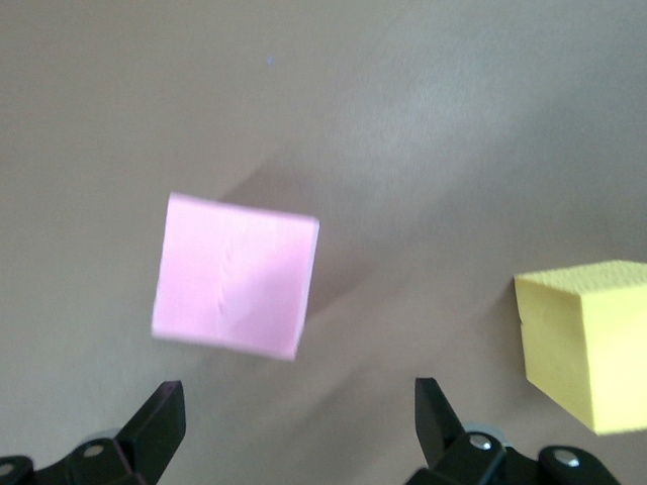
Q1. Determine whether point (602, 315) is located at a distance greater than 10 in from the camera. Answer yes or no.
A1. no

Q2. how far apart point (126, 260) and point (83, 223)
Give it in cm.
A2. 3.3 cm

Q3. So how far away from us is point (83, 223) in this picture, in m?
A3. 0.227 m

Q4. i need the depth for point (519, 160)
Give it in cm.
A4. 22.1 cm

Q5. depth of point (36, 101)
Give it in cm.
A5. 22.4 cm

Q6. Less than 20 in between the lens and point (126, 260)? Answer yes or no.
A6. yes

